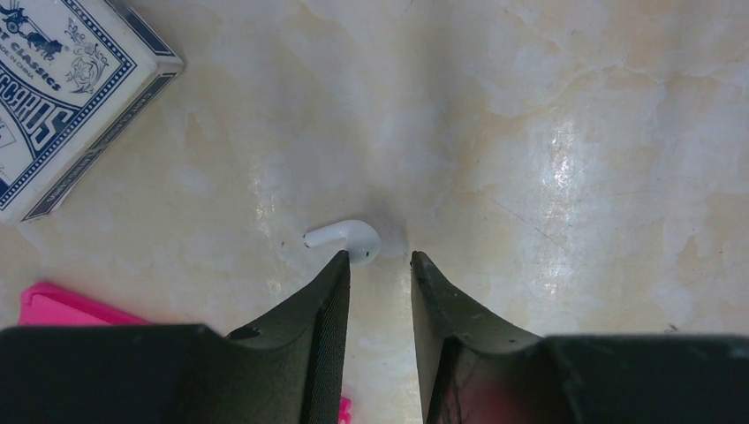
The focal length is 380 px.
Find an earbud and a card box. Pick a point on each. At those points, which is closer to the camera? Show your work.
Earbud: at (346, 234), depth ≈ 15.8 cm
Card box: at (62, 87), depth ≈ 12.5 cm
Comparison: 12.5 < 15.8
Closer to the camera: card box
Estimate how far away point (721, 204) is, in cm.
14.9
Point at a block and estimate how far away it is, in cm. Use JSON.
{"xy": [62, 309], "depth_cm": 16.8}
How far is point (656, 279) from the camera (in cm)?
16.1
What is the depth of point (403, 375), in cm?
18.3
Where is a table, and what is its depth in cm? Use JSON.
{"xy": [574, 132], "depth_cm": 14.3}
